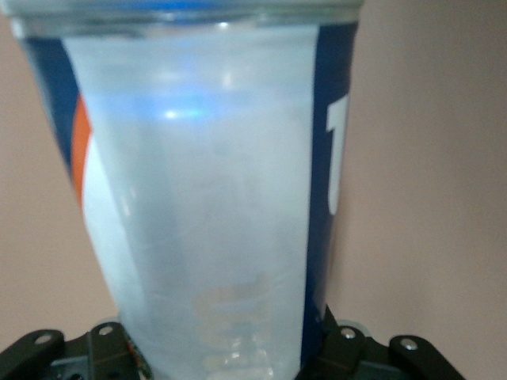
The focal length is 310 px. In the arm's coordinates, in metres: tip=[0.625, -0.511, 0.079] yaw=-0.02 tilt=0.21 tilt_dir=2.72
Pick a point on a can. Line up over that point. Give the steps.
Can: at (214, 197)
Going straight down, the gripper lands at: (236, 309)
Offset right in the image: about 0.008 m, ignoring height (the point only appears left of the landing spot because of the viewpoint)
Offset up in the image: about 0.061 m
Image right, in the arm's axes = (cos(yaw), sin(yaw)) = (cos(-0.02), sin(-0.02)) = (1.000, -0.020)
Image up, in the arm's axes = (-sin(yaw), cos(yaw)) = (0.020, 1.000)
Move = offset right * image right + offset up * image up = 0.008 * (1.000, -0.020) + 0.061 * (0.020, 1.000) = (0.009, 0.061) m
Target = tip + move = (0.625, -0.511) + (0.009, 0.061) = (0.634, -0.450) m
Distance to move = sqrt(0.009^2 + 0.061^2) = 0.062 m
Lined up before the move (within 0.02 m)? 0.062 >= 0.02, so no
